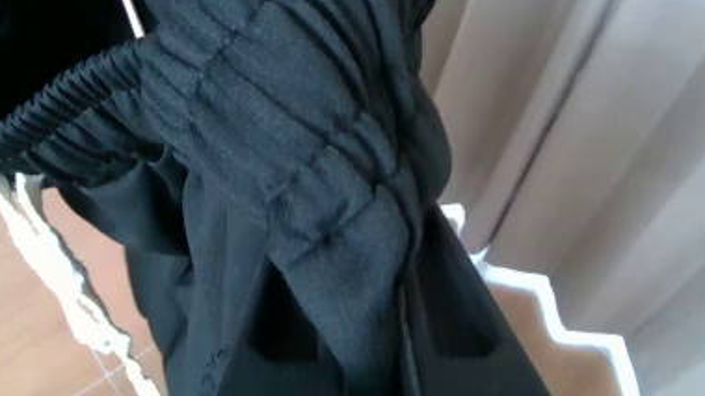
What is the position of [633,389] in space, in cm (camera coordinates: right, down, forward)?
(59.4, 40.8, 131.6)

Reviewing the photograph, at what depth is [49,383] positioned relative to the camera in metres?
1.14

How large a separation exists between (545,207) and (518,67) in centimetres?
30.3

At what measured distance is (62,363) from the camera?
116.9cm

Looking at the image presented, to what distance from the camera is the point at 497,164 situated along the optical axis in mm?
1280

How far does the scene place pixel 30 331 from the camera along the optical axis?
119.4 centimetres

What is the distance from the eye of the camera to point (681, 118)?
0.93 meters

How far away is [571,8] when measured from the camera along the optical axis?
38.12 inches

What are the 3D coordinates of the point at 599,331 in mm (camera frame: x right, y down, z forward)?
(539, 295, 1354)

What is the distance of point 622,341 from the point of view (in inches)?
52.23

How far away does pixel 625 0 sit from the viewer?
0.89m

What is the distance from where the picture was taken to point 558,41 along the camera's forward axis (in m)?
1.00

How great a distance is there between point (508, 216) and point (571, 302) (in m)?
0.23

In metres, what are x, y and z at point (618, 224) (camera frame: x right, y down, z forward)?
(0.483, 0.048, 1.132)

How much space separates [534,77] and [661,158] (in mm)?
253
